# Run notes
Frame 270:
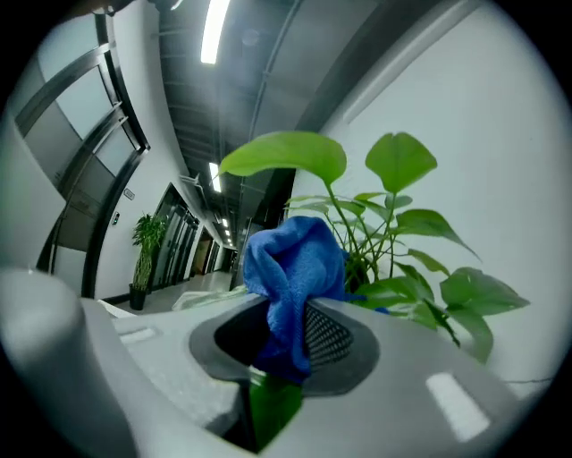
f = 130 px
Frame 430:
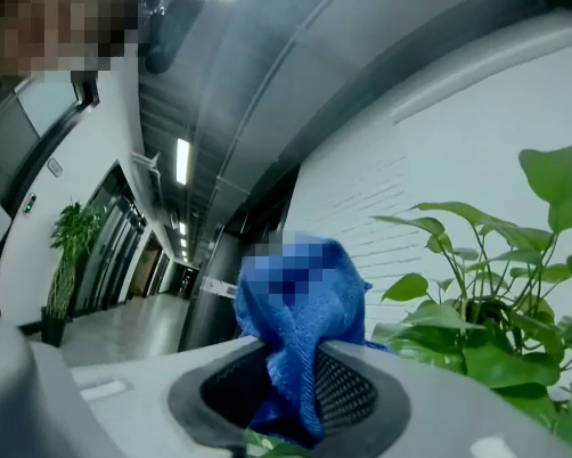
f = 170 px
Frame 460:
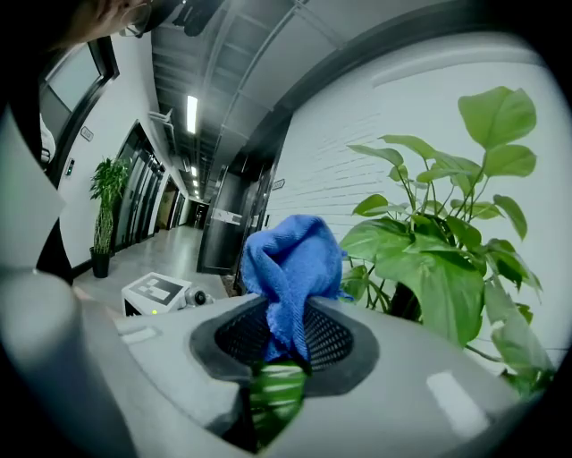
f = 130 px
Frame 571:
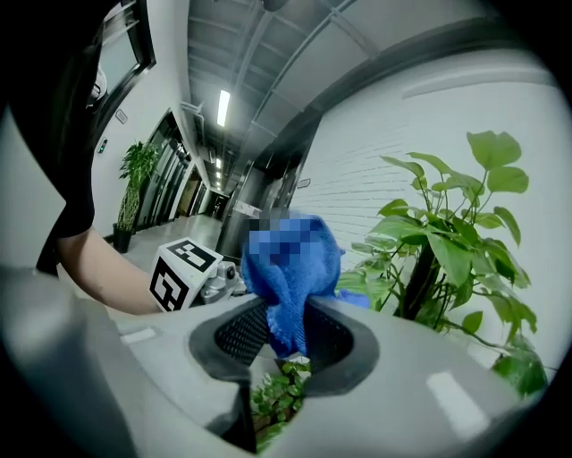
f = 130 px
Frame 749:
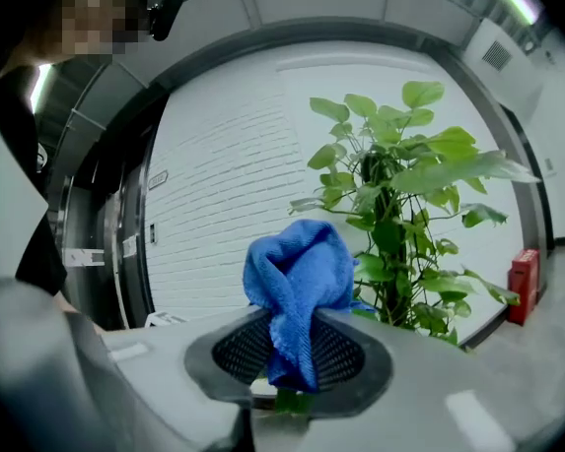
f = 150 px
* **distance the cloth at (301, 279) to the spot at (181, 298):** 1.17 metres
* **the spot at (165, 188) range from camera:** 1.03 metres
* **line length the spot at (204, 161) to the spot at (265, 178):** 0.51 metres
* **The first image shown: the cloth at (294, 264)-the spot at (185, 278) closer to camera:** the cloth at (294, 264)
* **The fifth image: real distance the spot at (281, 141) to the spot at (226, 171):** 0.40 metres
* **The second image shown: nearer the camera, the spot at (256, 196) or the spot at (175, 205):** the spot at (256, 196)
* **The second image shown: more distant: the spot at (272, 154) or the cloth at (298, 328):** the spot at (272, 154)
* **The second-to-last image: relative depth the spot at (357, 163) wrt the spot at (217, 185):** -3.32 metres
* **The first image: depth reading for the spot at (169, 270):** 3.23 metres
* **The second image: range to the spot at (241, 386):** 0.06 metres
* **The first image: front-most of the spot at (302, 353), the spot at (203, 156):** the spot at (302, 353)
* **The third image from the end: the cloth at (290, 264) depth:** 0.10 metres
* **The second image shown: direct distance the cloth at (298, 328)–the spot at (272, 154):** 2.27 metres
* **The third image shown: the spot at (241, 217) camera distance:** 3.26 metres
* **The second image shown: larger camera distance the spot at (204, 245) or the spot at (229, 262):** the spot at (204, 245)
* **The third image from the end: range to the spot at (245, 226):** 3.34 metres
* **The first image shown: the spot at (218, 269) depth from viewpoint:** 4.06 metres
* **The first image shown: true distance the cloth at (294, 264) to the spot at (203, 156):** 3.55 metres
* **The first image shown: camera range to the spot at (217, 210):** 4.69 metres
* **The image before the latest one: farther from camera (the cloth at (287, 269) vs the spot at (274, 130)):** the spot at (274, 130)
